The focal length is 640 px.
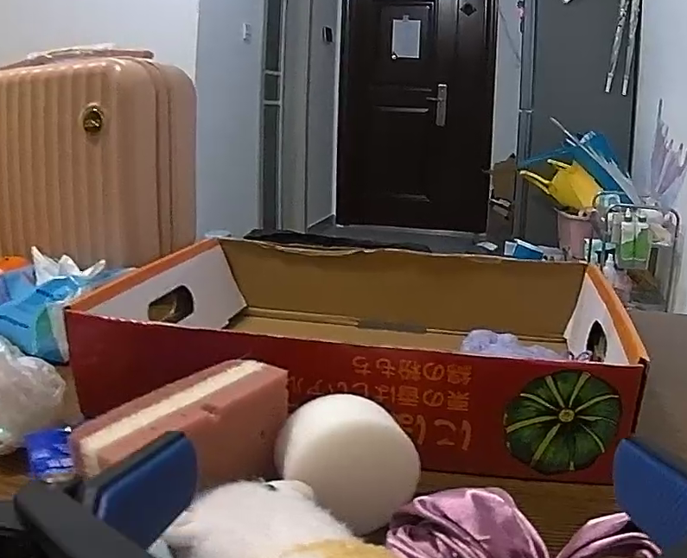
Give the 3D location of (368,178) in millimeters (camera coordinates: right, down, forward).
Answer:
(192, -793, 5045)

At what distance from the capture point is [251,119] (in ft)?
11.649

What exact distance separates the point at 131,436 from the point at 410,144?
483.5 cm

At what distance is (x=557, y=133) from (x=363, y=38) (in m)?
2.389

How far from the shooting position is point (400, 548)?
0.723ft

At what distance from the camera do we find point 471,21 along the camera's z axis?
14.918 feet

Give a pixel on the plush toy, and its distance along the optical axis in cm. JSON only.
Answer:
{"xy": [269, 537], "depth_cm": 20.2}

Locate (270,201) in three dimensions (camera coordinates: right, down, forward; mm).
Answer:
(-473, -492, 4091)

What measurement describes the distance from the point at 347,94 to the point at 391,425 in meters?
4.891

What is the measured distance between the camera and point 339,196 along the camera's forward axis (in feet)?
16.889

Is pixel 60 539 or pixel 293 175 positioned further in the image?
pixel 293 175

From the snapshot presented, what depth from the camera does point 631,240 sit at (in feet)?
6.173

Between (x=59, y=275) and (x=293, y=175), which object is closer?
(x=59, y=275)

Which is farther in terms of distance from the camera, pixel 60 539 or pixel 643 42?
pixel 643 42

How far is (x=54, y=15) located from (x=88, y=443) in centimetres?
336.6

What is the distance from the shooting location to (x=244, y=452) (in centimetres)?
26.8

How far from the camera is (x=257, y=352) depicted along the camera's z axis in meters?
0.336

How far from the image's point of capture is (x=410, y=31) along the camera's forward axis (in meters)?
4.693
